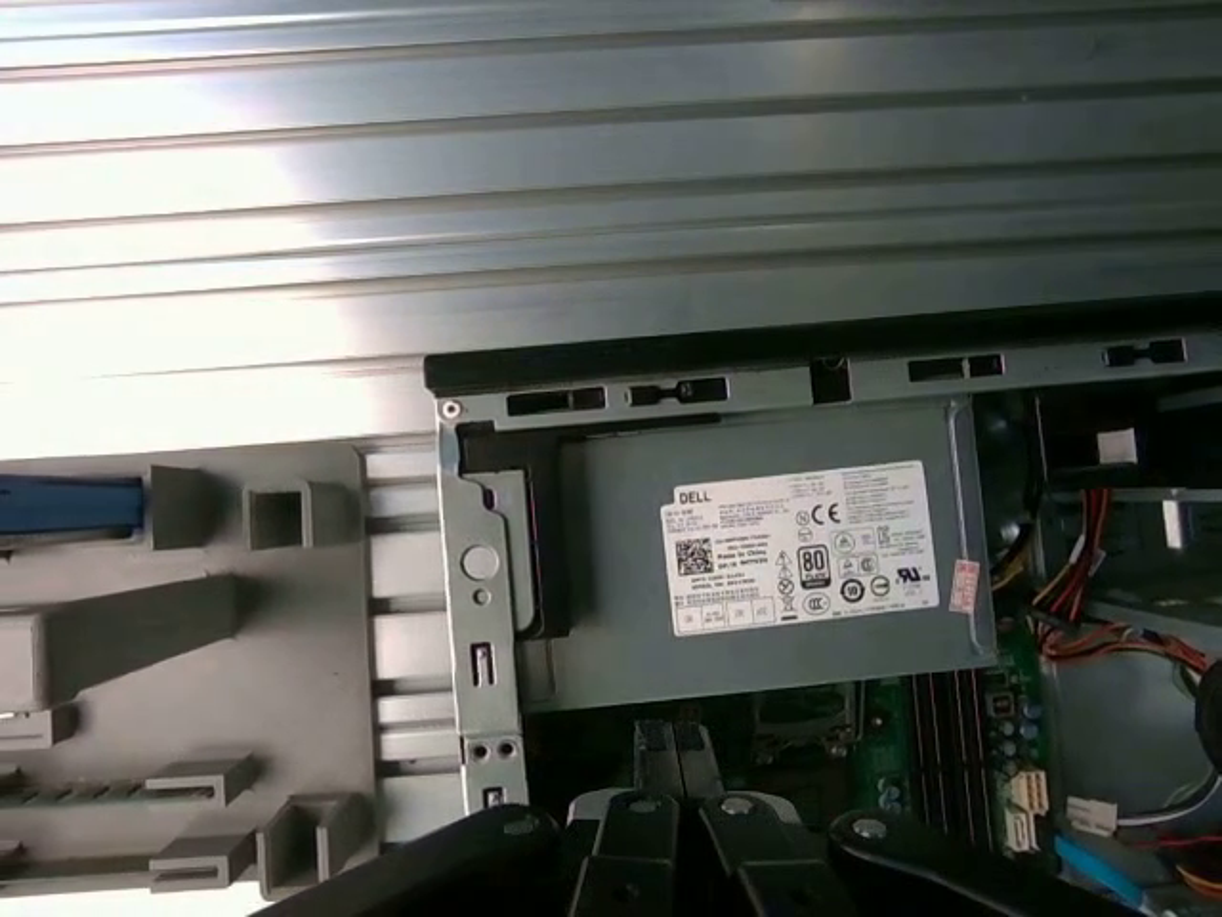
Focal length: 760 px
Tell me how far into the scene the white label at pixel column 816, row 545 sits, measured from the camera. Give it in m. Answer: 0.217 m.
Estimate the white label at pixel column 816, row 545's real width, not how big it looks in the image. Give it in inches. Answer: 1.7 in.
